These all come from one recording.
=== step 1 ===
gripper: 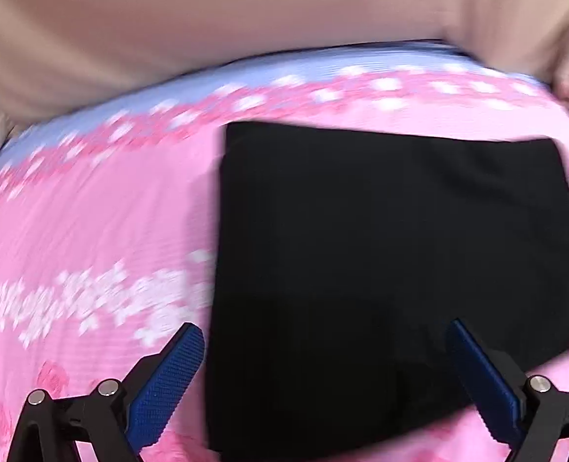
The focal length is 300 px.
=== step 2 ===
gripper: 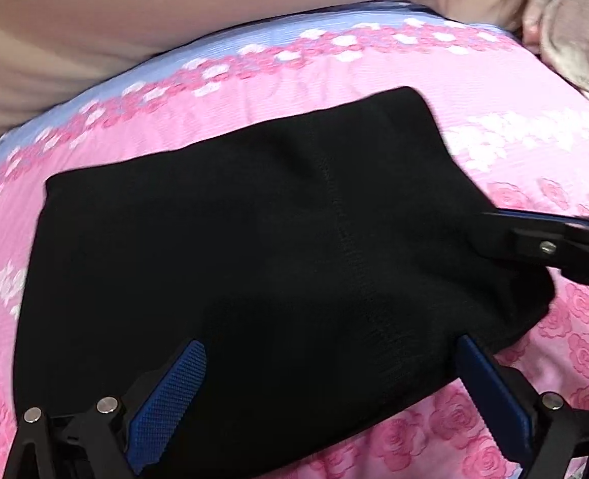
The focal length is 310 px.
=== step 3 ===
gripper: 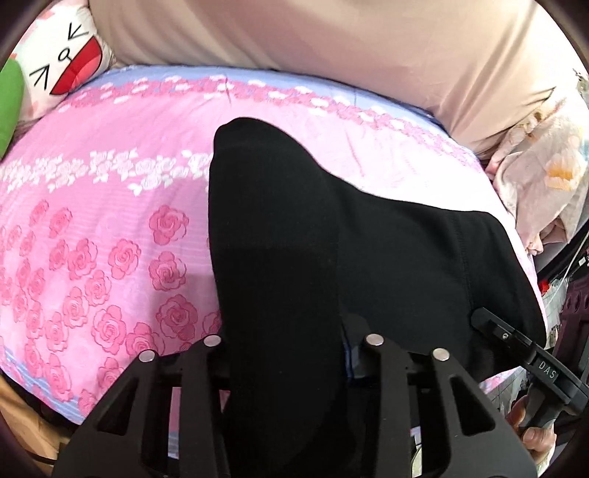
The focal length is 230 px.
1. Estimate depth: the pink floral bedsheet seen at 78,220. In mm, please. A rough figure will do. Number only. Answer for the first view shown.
264
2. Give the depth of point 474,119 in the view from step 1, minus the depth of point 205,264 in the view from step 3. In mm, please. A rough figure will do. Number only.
159
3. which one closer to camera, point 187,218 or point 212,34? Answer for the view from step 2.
point 187,218
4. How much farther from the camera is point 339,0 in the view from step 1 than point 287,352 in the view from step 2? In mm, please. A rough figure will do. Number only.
210
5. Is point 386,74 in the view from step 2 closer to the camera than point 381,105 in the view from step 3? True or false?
true
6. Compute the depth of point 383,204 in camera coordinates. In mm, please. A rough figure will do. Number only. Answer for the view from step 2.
146
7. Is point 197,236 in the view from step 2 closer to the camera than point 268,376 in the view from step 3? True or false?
false
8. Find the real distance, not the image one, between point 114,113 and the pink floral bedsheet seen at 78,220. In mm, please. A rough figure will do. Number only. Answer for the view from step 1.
255
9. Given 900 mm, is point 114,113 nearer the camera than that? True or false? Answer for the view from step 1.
true
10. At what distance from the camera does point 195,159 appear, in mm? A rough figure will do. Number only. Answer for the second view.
186
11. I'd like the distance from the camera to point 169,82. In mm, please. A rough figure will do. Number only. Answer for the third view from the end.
464
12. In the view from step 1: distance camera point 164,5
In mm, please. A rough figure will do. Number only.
301
